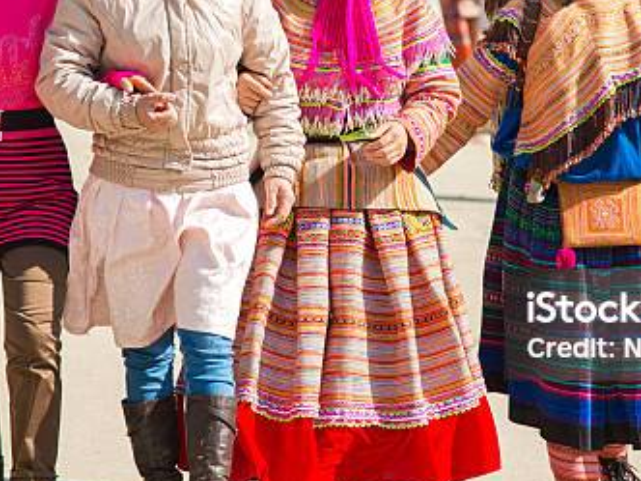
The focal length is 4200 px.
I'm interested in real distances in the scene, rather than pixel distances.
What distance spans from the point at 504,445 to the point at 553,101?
2199 mm

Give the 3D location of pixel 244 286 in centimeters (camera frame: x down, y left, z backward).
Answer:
(11, 18, -1010)

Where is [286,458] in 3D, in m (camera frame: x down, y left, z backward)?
(0.52, 0.08, -10.06)

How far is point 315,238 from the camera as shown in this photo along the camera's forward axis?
1012 cm

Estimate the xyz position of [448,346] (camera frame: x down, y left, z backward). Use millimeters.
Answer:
(258, -312, -10203)

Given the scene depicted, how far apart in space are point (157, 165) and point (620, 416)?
4.89 ft

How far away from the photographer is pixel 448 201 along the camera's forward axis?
66.6 ft

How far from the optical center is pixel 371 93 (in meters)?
10.2

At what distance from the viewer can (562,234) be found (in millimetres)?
10452

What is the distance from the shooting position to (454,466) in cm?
1031

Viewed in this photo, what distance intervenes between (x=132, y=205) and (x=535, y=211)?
131 centimetres

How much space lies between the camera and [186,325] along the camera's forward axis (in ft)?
32.0

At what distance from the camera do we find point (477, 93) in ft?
35.2

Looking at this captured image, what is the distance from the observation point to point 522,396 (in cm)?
1059

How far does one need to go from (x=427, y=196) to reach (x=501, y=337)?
0.60m

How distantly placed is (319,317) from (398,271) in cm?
24

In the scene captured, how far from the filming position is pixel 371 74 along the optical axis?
402 inches

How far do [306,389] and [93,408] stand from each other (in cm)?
286
